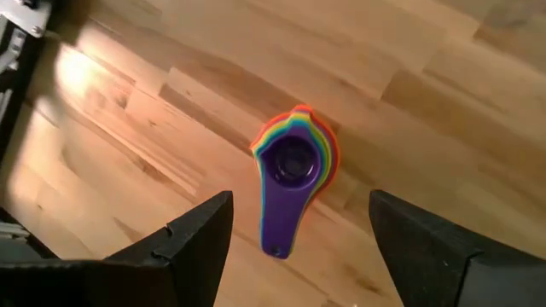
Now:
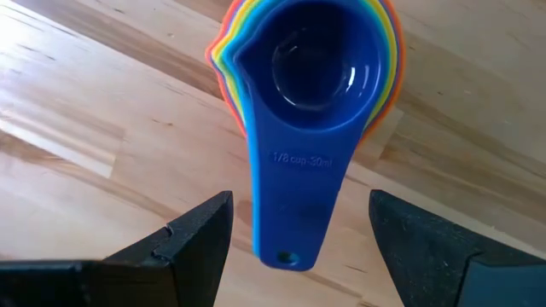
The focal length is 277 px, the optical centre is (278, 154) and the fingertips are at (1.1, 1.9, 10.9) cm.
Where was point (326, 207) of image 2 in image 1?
[293, 223]
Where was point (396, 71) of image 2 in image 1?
[328, 169]
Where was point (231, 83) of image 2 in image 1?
[257, 164]
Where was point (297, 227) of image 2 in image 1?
[279, 232]
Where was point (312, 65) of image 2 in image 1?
[294, 160]
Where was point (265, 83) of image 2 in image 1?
[271, 166]
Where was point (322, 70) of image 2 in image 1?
[298, 163]
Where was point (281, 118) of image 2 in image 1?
[275, 182]
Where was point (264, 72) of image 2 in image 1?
[271, 161]
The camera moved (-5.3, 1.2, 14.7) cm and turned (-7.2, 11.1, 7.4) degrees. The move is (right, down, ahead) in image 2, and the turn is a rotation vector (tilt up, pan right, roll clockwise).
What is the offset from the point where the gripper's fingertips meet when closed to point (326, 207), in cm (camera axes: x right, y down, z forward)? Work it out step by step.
In image 1: (293, 223)
Lens distortion: small
Corrected for the turn = (293, 223) rotated by (7.2, -11.1, -7.4) degrees = (246, 188)
Shift in x = 246 - 326 = -80 px
Pixels from centre = 246 - 278 = -32 px
Depth = (focal length × move right - pixels from centre × move ahead) / shift = (277 × (-5.3) - (-32) × 14.7) / (-80) = (-1468.1 - (-470.4)) / (-80) = -997.7 / (-80) = 12.5 cm
Right of the camera = (x - centre x) × depth / focal length = (326 - 278) × 12.5 / 277 = 2.2 cm
Down from the camera = (y - centre y) × depth / focal length = (207 - 154) × 12.5 / 277 = 2.4 cm
From the fingertips = (right, down, depth) - fingertips = (2.2, 2.4, 12.5) - (1.1, 1.9, 10.9) = (1.1, 0.5, 1.6) cm
Would closing now pinch that exact spot? maybe
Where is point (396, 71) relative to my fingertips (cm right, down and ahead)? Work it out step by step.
In image 1: (328, 169)
Lens distortion: small
Corrected for the turn = (328, 169) rotated by (7.2, -11.1, -7.4) degrees = (273, 131)
Shift in x = 273 - 396 = -123 px
Pixels from centre = 273 - 278 = -5 px
Depth = (focal length × move right - pixels from centre × move ahead) / shift = (277 × (-5.3) - (-5) × 14.7) / (-123) = (-1468.1 - (-73.5)) / (-123) = -1394.6 / (-123) = 11.3 cm
Right of the camera = (x - centre x) × depth / focal length = (396 - 278) × 11.3 / 277 = 4.8 cm
Down from the camera = (y - centre y) × depth / focal length = (71 - 154) × 11.3 / 277 = -3.4 cm
From the fingertips = (right, down, depth) - fingertips = (4.8, -3.4, 11.3) - (1.1, 1.9, 10.9) = (3.7, -5.3, 0.4) cm
Would closing now pinch that exact spot? no
